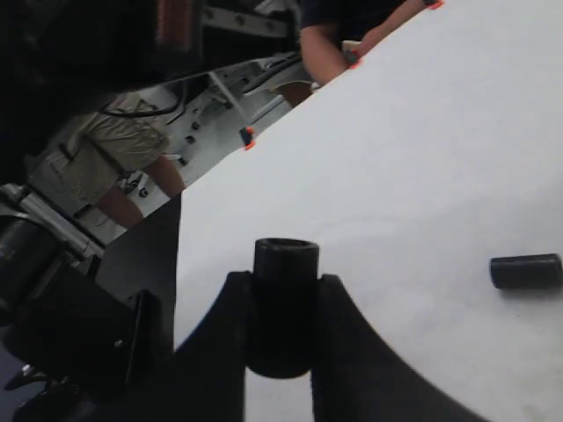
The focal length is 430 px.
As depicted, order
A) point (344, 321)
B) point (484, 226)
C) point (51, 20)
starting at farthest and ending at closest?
point (484, 226) → point (51, 20) → point (344, 321)

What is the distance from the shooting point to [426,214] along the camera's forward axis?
0.322 metres

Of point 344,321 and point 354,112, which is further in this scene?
point 354,112

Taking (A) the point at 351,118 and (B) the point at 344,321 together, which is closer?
(B) the point at 344,321

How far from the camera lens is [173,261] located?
0.530m

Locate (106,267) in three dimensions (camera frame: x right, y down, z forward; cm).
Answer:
(-26.9, 11.4, 65.8)

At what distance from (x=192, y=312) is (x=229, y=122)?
3151 mm

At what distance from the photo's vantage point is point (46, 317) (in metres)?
0.404

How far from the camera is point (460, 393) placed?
0.727 feet

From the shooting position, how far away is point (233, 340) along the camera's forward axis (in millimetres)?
82

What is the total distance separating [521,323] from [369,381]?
0.197 metres

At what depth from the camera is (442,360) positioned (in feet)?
0.786

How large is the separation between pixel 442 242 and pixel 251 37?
200 mm

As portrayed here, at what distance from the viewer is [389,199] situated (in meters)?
0.361

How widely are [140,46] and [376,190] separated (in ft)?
0.916

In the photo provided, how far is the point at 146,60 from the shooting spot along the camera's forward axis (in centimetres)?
14.1

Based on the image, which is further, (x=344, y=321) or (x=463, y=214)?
(x=463, y=214)

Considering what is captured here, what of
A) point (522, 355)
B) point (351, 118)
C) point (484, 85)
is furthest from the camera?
point (351, 118)

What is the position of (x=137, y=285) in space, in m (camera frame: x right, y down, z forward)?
(-0.183, 0.117, 0.545)

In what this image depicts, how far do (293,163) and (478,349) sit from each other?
319 mm

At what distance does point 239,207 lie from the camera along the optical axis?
0.520m

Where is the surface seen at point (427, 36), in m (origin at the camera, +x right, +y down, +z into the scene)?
(0.175, -0.190, 0.529)

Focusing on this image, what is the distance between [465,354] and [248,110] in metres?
3.244
